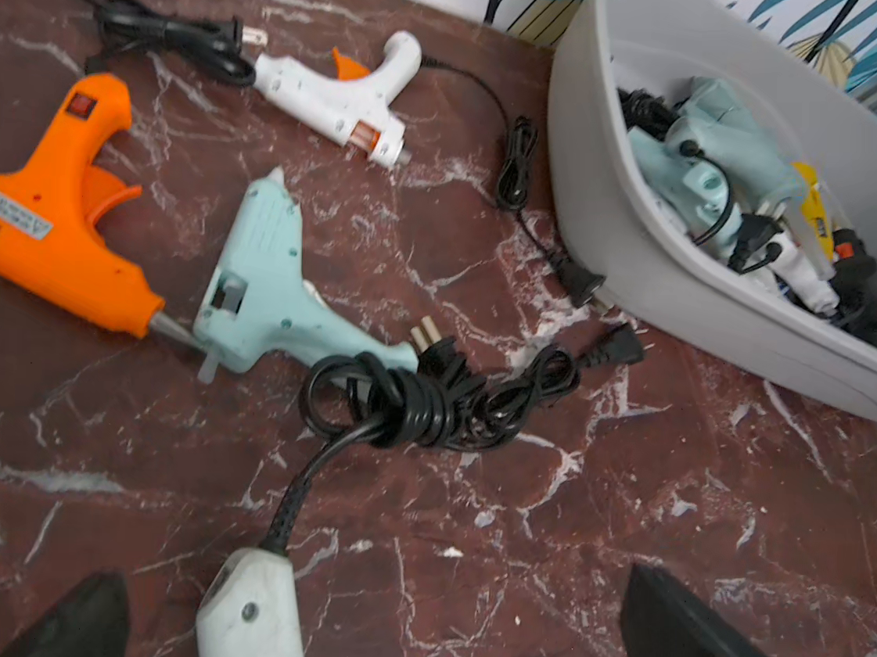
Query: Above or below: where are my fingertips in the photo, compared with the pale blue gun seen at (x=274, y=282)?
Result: below
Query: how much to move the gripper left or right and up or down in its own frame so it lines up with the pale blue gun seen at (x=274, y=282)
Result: left: 2.0 in, down: 1.0 in
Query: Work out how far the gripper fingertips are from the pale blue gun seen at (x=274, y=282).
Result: 7.2 in
